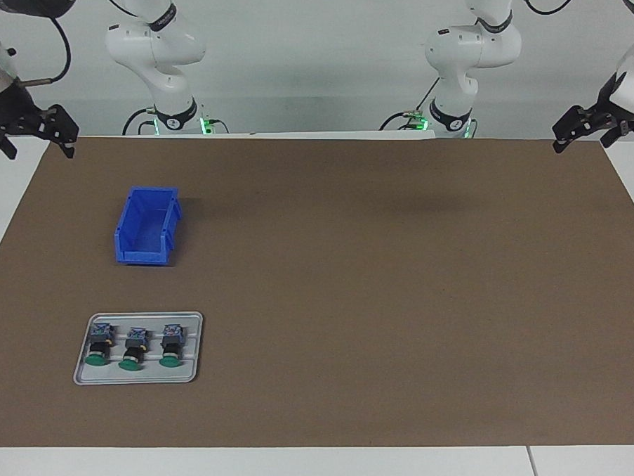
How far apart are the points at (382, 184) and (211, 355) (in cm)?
60.5
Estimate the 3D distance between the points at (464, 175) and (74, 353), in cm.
101.4
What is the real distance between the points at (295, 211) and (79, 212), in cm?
53.9
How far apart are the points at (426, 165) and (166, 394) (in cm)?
84.8
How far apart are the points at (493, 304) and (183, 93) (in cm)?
97.5
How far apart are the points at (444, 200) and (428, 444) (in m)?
0.580
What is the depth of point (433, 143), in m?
1.240
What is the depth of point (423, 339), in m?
0.903
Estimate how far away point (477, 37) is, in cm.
110.4
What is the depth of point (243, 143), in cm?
122.6
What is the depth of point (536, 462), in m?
0.773
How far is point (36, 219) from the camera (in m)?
1.059
